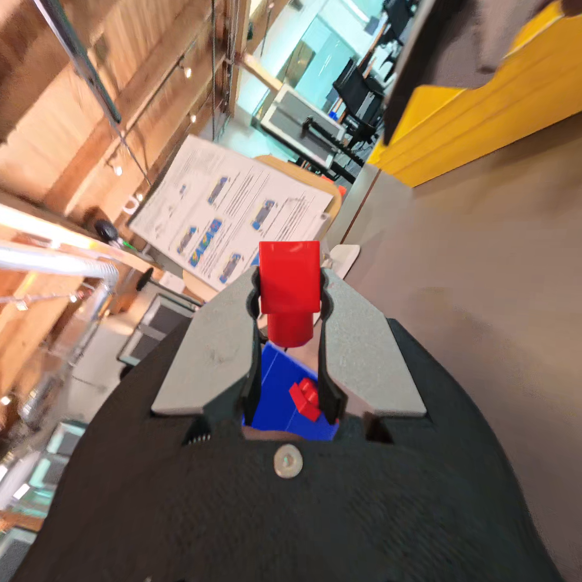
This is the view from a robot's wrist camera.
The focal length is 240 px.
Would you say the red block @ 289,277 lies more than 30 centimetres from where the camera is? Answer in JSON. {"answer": false}
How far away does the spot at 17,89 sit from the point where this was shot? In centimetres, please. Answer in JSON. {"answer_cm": 221.2}
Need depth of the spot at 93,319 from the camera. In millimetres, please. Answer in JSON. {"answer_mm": 4703}
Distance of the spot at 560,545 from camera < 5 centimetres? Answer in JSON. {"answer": false}
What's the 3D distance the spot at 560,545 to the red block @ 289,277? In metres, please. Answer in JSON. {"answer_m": 0.208}
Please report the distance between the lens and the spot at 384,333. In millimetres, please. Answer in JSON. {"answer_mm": 87}
